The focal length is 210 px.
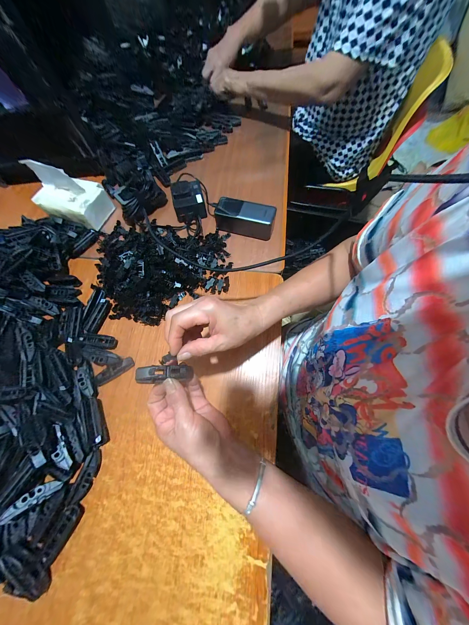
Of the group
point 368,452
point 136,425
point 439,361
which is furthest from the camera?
point 136,425

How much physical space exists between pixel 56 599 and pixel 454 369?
548 millimetres

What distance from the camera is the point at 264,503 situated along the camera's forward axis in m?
0.227

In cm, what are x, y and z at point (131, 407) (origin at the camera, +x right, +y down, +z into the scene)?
(-18.0, 16.6, 35.9)

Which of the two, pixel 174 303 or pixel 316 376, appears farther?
pixel 174 303

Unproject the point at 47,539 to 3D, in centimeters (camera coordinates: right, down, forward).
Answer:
(-26.0, 31.5, 28.6)

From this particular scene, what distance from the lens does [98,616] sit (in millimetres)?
269

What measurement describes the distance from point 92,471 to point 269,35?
140.3cm

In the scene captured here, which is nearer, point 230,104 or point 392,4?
point 392,4

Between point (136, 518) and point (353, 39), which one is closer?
point (136, 518)

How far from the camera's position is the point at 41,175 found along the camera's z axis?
461 millimetres

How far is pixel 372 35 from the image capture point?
17.37 inches

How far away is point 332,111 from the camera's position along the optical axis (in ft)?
2.026

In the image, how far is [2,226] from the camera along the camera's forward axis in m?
0.620

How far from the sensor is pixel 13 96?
438mm

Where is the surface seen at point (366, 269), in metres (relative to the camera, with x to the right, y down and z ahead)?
(0.160, -0.052, 0.249)

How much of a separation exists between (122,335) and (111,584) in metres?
0.353

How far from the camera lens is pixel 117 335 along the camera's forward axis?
410 millimetres

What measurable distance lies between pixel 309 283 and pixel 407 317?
0.149m

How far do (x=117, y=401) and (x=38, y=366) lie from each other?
149mm

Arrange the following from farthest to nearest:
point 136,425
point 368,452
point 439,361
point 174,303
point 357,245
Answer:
point 174,303 > point 136,425 > point 357,245 > point 368,452 > point 439,361

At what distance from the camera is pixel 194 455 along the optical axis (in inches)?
9.36

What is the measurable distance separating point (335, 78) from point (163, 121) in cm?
48.8
